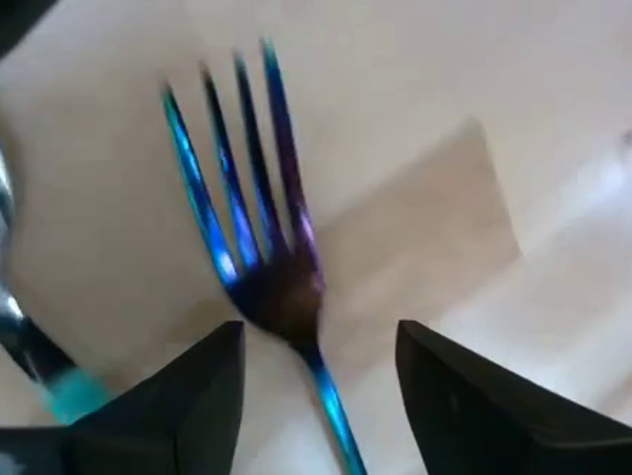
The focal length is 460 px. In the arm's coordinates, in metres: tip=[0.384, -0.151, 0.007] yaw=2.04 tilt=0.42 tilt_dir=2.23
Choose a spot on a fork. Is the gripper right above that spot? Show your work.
Fork: pixel (272, 283)
Spot straight below the gripper: (304, 324)
Error right in the image ≈ -0.008 m
Error up in the image ≈ 0.012 m
Image right, in the arm's axes = (cos(yaw), sin(yaw)) = (cos(2.04), sin(2.04)) = (-0.452, 0.892)
Image up, in the arm's axes = (-sin(yaw), cos(yaw)) = (-0.892, -0.452)
Move = error right * image right + error up * image up = -0.008 * (-0.452, 0.892) + 0.012 * (-0.892, -0.452) = (-0.007, -0.013) m
Goal = tip + move = (0.384, -0.151) + (-0.007, -0.013) = (0.377, -0.164) m
Length of the move = sqrt((-0.007)^2 + (-0.013)^2) = 0.015 m
Lined up (within 0.02 m)? 0.015 < 0.02, so yes
